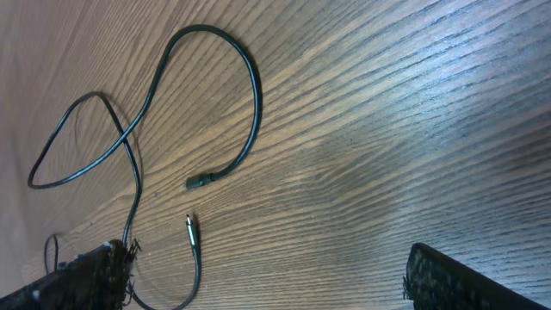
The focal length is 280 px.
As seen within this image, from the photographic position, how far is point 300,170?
7.62 inches

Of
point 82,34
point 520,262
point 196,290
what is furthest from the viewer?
point 82,34

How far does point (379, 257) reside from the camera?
17.1 cm

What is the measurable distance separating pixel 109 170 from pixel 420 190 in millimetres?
354

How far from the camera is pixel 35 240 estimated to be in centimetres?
61.3

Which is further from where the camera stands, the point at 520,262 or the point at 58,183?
the point at 58,183

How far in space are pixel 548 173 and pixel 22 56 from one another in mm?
672

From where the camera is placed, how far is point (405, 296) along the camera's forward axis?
0.545ft

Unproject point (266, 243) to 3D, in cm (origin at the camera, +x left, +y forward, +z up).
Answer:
(0.5, 22.2, -7.1)

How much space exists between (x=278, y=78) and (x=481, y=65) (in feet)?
0.371

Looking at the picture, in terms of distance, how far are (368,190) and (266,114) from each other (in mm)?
87

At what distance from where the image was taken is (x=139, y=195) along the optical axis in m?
0.322

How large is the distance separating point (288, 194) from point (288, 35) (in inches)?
4.26

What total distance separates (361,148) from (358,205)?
0.036 m

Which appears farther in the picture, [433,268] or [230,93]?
[230,93]

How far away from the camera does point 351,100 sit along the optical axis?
6.52 inches

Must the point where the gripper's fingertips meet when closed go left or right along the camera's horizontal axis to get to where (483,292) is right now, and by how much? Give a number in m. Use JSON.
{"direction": "right", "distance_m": 0.048}

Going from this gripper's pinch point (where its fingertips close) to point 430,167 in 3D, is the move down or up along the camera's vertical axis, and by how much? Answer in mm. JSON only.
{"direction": "up", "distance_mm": 27}

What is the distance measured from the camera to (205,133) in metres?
0.242

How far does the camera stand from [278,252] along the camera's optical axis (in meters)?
0.217

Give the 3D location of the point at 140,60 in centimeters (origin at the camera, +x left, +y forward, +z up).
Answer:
(13.3, 28.0, 9.4)

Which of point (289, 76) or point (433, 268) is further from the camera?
point (289, 76)

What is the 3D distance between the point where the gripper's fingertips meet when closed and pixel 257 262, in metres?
0.148

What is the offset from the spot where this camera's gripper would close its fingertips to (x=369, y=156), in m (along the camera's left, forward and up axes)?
(-0.057, 0.070, 0.033)

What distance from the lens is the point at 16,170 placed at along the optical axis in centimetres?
60.9

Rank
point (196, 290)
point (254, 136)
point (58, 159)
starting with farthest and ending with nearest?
1. point (58, 159)
2. point (196, 290)
3. point (254, 136)

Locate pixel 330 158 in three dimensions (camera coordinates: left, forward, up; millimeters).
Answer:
(-37, 180, -3)
